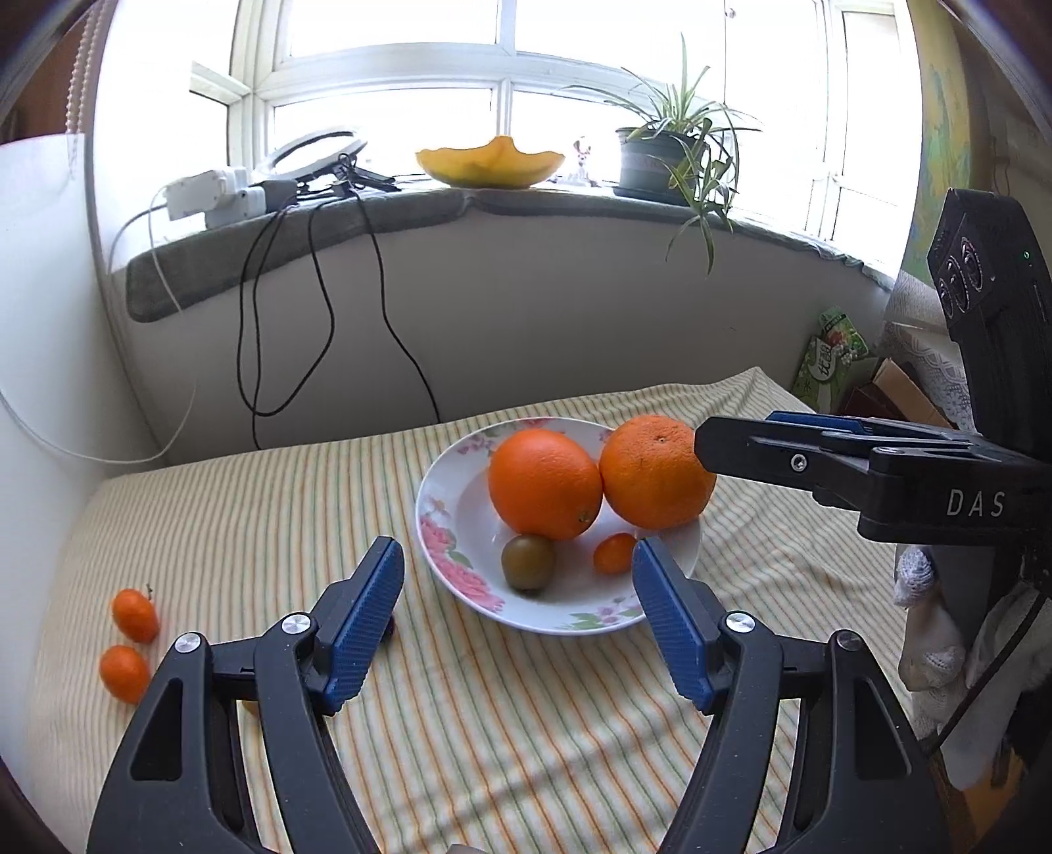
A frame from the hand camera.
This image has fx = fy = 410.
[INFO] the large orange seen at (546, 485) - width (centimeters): 7
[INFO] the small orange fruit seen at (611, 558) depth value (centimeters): 23
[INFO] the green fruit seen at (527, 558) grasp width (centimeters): 3
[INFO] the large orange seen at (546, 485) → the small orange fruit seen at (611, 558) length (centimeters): 6
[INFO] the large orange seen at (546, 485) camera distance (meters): 0.22
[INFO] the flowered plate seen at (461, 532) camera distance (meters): 0.24
